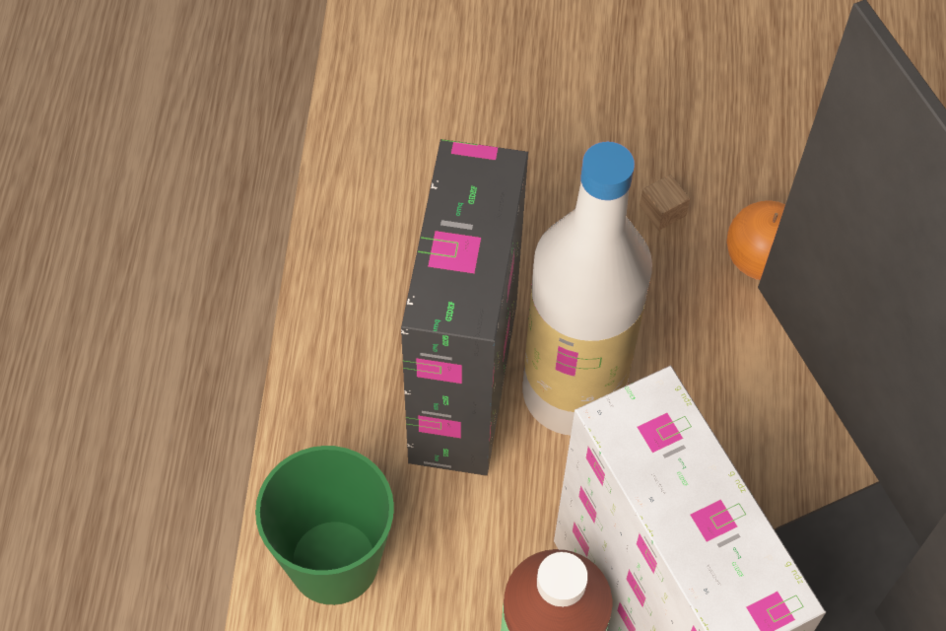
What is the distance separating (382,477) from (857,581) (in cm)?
34.2

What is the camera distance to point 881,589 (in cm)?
114.6

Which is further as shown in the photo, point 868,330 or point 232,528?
point 232,528

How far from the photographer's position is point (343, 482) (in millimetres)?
1124

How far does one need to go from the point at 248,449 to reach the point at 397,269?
2.628 feet

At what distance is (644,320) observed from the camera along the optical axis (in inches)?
49.40

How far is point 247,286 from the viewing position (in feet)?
6.977

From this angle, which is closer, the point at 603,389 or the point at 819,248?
the point at 819,248

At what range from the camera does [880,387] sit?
3.468 feet

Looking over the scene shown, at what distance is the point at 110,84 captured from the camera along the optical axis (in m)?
2.275

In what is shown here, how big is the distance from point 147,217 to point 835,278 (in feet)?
4.265

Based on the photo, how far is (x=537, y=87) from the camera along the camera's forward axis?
1357 millimetres

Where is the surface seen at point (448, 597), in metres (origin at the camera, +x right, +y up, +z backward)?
(-0.017, -0.196, -1.149)

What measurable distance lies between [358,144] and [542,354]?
0.297 metres

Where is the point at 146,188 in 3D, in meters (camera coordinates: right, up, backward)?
(-0.434, 0.168, -2.195)

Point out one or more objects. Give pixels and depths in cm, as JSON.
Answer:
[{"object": "bottle", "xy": [586, 295], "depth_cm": 103.6}]

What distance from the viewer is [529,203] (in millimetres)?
1303

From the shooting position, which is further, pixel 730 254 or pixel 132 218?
pixel 132 218
